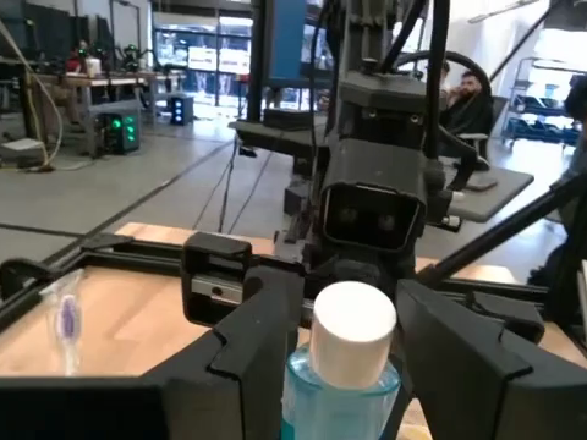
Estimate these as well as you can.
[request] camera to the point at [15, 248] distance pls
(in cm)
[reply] I'd say 230.8cm.
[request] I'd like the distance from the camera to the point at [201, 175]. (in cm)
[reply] About 396.6cm from the camera.
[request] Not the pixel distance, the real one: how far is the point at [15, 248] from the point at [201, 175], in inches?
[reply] Just about 74.7in.
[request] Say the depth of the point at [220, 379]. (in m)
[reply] Its depth is about 0.058m.
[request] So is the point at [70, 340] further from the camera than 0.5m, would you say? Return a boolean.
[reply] False
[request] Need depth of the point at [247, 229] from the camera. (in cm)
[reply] Roughly 289.8cm.
